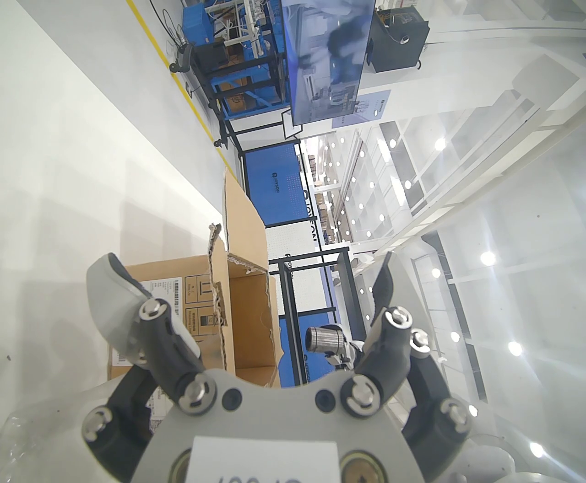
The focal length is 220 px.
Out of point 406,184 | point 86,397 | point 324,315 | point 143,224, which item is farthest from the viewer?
point 406,184

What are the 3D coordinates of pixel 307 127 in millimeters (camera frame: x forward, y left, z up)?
(3466, -438, 1891)

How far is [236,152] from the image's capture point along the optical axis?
383.5cm

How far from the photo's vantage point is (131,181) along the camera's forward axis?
345 mm

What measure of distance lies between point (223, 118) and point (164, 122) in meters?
1.48

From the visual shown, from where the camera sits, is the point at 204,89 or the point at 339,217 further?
the point at 339,217

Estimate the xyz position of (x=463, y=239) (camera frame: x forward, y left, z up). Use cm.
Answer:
(507.5, -441.4, 14.6)

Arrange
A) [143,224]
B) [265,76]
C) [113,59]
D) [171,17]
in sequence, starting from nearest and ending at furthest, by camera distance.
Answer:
1. [143,224]
2. [113,59]
3. [171,17]
4. [265,76]

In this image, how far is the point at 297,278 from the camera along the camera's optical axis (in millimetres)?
3369

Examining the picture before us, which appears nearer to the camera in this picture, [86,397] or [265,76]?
[86,397]

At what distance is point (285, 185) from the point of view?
12.212 ft

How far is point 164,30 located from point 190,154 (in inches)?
44.18

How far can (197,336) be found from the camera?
0.847 feet

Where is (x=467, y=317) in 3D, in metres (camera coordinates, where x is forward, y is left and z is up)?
(4.925, -4.401, -1.696)

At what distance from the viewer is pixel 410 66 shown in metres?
3.01

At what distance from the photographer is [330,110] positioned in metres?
2.73

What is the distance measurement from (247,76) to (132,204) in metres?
3.01

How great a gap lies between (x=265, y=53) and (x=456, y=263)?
5.78 m

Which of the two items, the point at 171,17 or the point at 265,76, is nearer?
the point at 171,17

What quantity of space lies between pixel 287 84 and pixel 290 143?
1.52 m

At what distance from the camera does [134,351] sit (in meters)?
0.09

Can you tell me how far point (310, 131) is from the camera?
3600mm

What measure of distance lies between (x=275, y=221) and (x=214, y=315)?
3374mm
